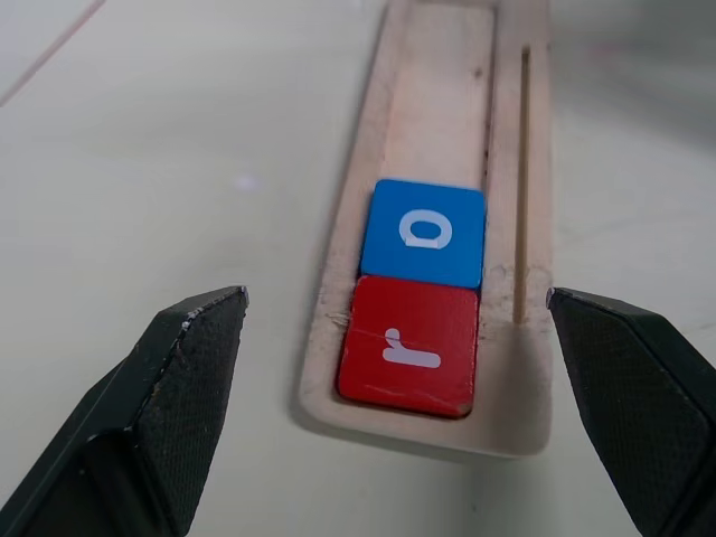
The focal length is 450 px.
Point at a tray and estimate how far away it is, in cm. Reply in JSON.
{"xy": [448, 100], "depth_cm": 14.6}
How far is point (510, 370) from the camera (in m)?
0.101
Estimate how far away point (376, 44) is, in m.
0.157
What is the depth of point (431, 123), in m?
0.141
